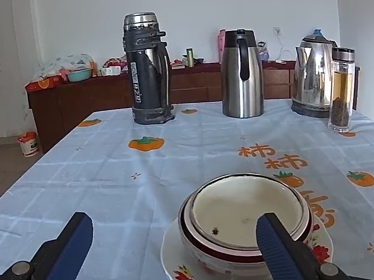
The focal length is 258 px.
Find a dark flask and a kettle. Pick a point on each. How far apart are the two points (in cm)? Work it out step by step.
Dark flask: pixel (147, 70), depth ≈ 70.4 cm
Kettle: pixel (313, 79), depth ≈ 67.8 cm
Gap across the image ≈ 49.6 cm
Depth gap = 70.4 − 67.8 = 2.6 cm
Distance = √(gap across the image² + depth gap²) = √(49.6² + 2.6²) = 49.7 cm
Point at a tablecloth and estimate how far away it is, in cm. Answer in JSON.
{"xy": [129, 194], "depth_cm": 42.6}
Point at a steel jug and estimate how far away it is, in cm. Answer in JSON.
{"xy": [241, 75], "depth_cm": 65.4}
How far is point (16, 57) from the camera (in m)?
2.824
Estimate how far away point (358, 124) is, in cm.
60.3
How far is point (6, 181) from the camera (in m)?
2.258
